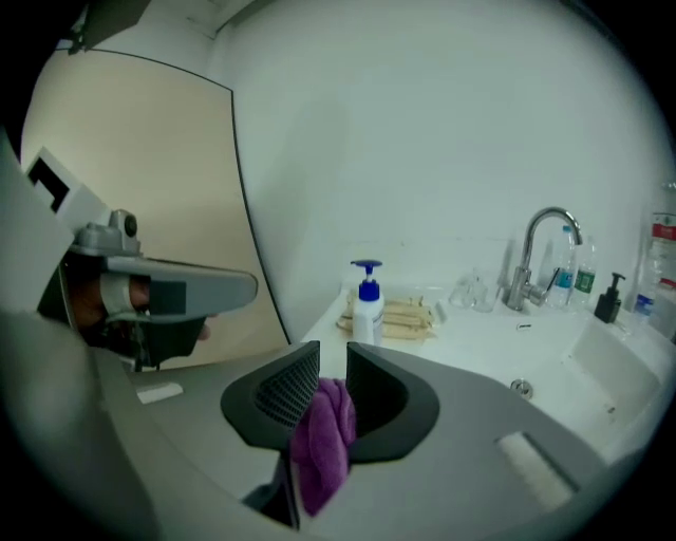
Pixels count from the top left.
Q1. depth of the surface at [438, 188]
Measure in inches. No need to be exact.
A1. The camera is 14 inches from the surface at [438, 188].

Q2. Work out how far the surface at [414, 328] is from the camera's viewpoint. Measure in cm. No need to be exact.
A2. 30 centimeters from the camera.

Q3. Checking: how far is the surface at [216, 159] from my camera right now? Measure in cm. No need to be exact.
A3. Close to 46 centimeters.

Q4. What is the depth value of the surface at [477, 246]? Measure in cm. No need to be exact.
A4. I'd say 35 centimeters.

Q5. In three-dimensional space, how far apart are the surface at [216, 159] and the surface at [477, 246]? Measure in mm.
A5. Straight line: 932 millimeters.

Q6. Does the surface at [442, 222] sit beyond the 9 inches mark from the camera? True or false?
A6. true

